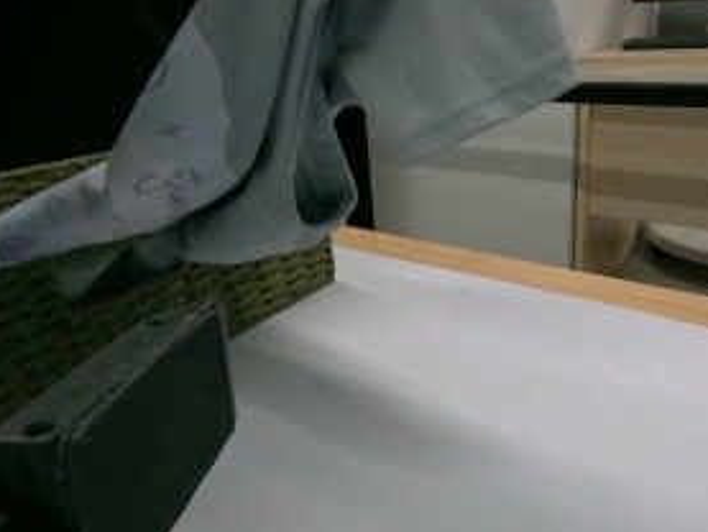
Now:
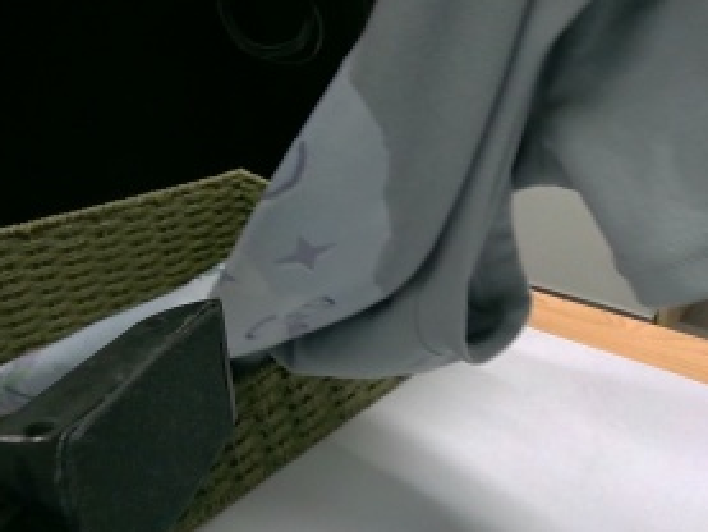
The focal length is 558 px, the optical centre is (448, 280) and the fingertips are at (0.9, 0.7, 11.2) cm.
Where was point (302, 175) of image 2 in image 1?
[166, 78]
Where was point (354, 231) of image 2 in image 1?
[204, 118]
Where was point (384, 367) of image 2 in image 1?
[249, 238]
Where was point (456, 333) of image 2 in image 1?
[290, 205]
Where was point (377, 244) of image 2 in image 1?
[222, 130]
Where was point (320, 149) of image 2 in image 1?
[176, 63]
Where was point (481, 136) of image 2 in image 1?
[285, 62]
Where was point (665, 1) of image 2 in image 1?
out of view
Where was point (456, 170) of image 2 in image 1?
[269, 83]
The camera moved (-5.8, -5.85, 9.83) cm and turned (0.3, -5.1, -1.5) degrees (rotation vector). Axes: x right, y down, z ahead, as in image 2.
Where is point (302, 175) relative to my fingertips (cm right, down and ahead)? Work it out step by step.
Same point in image 1: (166, 78)
Lens distortion: small
Without the rotation = (166, 78) rotated by (-0.3, 5.1, 1.5) degrees = (231, 83)
Disparity in y = 83 - 175 = -92 px
Pixels from centre = 83 - 280 = -197 px
Depth = (focal length × move down - pixels from centre × move ahead) / disparity = (558 × (-5.85) - (-197) × 9.83) / (-92) = (-3264.3 - (-1936.51)) / (-92) = -1327.79 / (-92) = 14.4 cm
Right of the camera = (x - centre x) × depth / focal length = (302 - 448) × 14.4 / 558 = -3.8 cm
Down from the camera = (y - centre y) × depth / focal length = (175 - 280) × 14.4 / 558 = -2.7 cm
Offset = (right, down, depth) - fingertips = (-3.8, -2.7, 14.4) - (0.9, 0.7, 11.2) = (-4.7, -3.4, 3.2) cm
Would the fingertips close on that exact spot? no
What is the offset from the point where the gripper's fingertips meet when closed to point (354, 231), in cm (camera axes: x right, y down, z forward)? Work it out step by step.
Same point in image 1: (204, 118)
Lens distortion: small
Without the rotation = (204, 118) rotated by (-0.3, 5.1, 1.5) degrees = (265, 121)
Disparity in y = 121 - 231 = -110 px
Pixels from centre = 121 - 280 = -159 px
Depth = (focal length × move down - pixels from centre × move ahead) / disparity = (558 × (-5.85) - (-159) × 9.83) / (-110) = (-3264.3 - (-1562.97)) / (-110) = -1701.33 / (-110) = 15.5 cm
Right of the camera = (x - centre x) × depth / focal length = (354 - 448) × 15.5 / 558 = -2.6 cm
Down from the camera = (y - centre y) × depth / focal length = (231 - 280) × 15.5 / 558 = -1.4 cm
Offset = (right, down, depth) - fingertips = (-2.6, -1.4, 15.5) - (0.9, 0.7, 11.2) = (-3.5, -2.1, 4.3) cm
Would the fingertips close on that exact spot? no
